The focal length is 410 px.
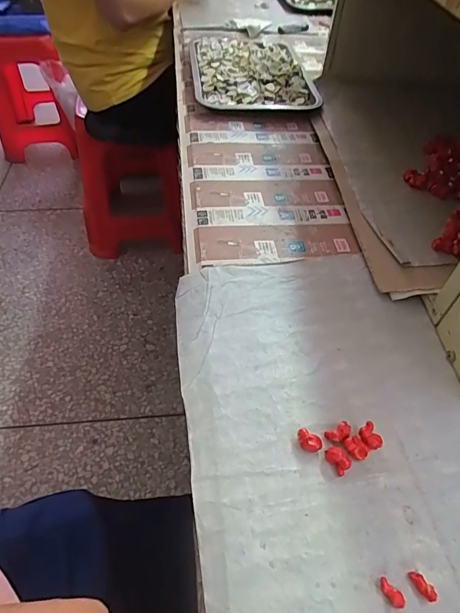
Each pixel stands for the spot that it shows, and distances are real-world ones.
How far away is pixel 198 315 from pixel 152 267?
105.2cm

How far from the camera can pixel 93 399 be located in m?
1.113

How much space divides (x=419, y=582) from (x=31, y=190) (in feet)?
6.128

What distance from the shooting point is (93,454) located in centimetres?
102.5

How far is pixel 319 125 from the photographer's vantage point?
630 mm

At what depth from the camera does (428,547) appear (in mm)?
284

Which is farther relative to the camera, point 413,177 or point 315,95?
point 315,95

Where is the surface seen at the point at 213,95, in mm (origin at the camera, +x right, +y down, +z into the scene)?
(-27, -339, 659)

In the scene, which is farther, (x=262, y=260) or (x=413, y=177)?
(x=413, y=177)

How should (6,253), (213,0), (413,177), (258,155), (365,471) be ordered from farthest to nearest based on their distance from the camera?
(6,253) > (213,0) > (258,155) > (413,177) > (365,471)

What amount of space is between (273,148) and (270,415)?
0.415 meters

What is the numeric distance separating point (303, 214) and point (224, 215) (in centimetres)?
9.9

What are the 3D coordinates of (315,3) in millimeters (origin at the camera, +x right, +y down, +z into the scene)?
(215, -758, 1026)

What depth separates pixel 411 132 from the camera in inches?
23.99

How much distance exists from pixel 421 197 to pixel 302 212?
15.5 cm

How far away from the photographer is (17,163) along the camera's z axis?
195.1 centimetres

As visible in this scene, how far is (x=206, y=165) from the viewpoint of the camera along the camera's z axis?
572 mm

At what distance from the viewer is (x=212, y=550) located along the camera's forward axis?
279 millimetres

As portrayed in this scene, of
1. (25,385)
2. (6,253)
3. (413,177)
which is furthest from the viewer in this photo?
(6,253)

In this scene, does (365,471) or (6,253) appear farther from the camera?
(6,253)

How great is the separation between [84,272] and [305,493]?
124.7cm

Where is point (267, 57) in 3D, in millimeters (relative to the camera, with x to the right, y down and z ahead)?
(67, -444, 729)

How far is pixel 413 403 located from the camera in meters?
0.353
